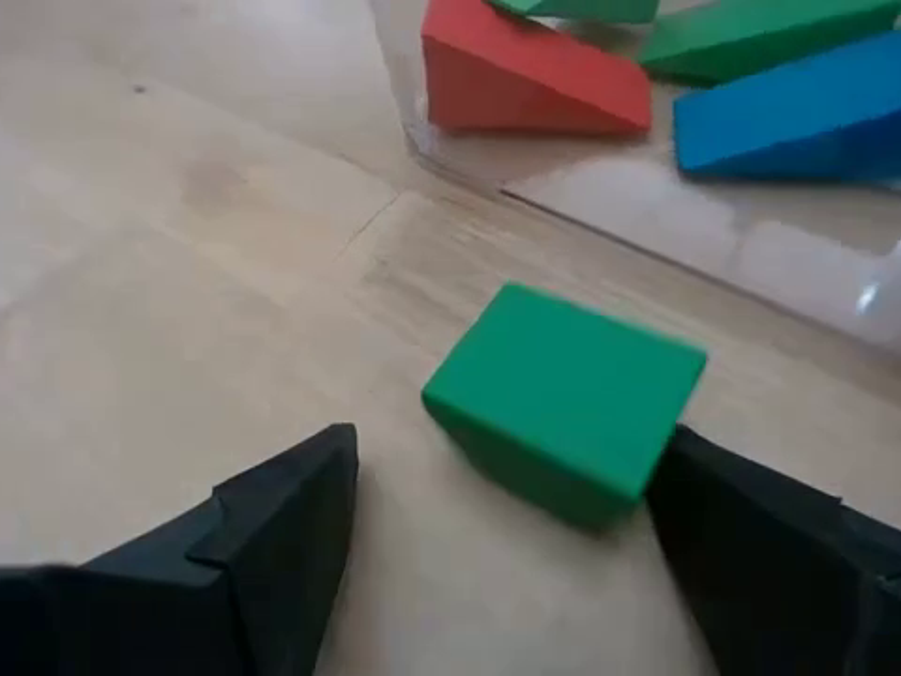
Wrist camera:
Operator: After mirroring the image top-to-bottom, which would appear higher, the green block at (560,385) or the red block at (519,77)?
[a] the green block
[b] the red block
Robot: [a]
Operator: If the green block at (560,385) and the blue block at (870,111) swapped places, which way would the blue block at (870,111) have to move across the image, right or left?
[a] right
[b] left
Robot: [b]
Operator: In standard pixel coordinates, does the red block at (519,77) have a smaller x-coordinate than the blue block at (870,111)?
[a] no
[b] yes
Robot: [b]
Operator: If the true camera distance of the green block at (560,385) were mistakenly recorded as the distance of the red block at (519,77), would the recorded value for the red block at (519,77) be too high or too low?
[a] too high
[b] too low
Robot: [b]
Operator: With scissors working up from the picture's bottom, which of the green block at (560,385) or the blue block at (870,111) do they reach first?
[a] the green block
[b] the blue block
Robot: [a]
